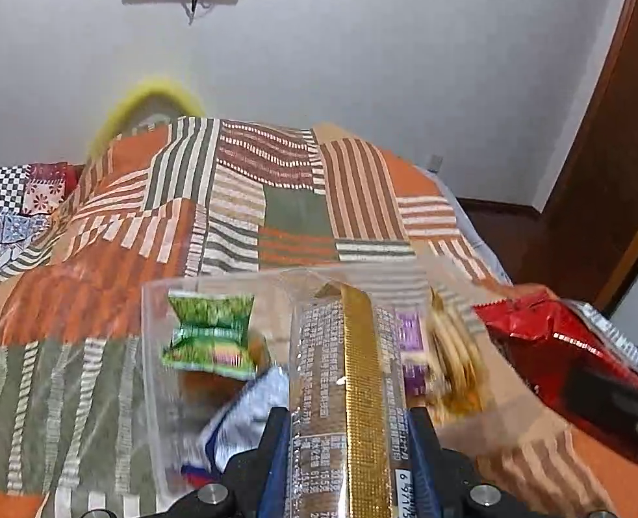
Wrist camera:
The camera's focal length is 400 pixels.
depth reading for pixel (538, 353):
14 centimetres.
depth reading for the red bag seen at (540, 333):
14 centimetres.
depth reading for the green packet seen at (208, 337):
23 centimetres.
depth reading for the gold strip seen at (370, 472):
9 centimetres.
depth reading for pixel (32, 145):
123 centimetres.
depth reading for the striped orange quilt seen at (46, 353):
26 centimetres.
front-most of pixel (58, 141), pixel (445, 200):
Pixel (445, 200).
